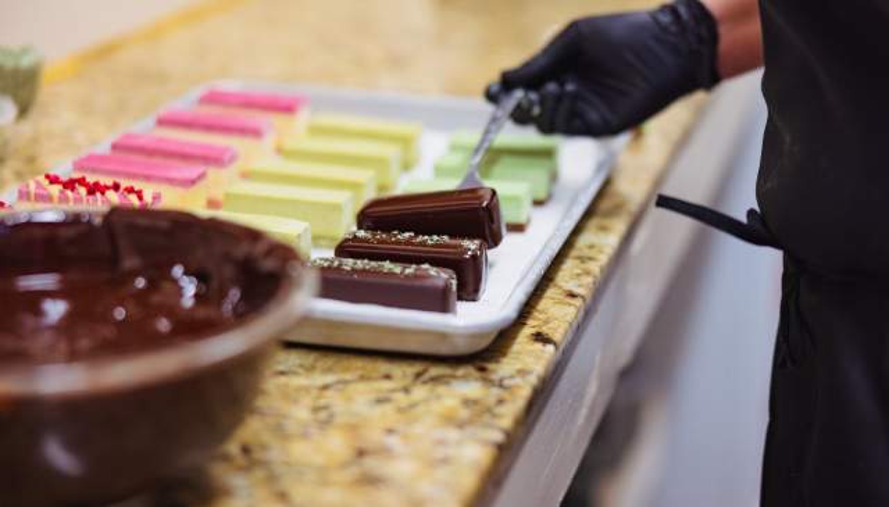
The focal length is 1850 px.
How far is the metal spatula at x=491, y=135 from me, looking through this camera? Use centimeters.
around 128 centimeters
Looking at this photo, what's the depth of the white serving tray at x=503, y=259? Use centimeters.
around 116 centimeters
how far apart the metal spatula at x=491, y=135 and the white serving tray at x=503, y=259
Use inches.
around 6 inches
